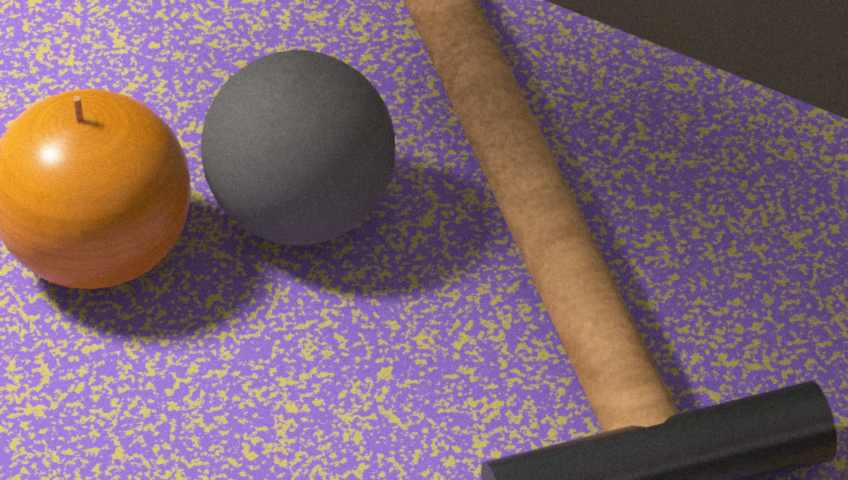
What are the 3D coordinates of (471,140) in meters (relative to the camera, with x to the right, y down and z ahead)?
(0.017, -0.035, 0.978)

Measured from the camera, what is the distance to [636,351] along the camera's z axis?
895mm

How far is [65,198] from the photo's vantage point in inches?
35.68

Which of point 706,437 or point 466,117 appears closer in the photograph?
point 706,437

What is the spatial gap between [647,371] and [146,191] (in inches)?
6.89

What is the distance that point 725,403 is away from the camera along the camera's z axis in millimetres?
879

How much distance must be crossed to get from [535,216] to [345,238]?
0.233 ft

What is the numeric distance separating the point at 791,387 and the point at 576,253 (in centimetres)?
8.9

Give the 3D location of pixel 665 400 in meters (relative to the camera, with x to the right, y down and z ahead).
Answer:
(0.077, 0.051, 0.882)

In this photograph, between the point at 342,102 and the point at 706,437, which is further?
the point at 342,102

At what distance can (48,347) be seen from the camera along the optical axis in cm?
93.2

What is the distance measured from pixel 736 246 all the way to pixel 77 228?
228 millimetres

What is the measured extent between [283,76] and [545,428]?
0.15 meters

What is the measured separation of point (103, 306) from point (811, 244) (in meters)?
0.24

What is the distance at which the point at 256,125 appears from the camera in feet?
3.02

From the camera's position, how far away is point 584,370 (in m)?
0.90

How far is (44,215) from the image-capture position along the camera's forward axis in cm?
90.9

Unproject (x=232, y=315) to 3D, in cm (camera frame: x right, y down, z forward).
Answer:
(-6.5, 2.6, 94.1)

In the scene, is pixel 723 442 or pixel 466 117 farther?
pixel 466 117

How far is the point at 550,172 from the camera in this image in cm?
95.3

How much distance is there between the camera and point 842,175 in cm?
98.4
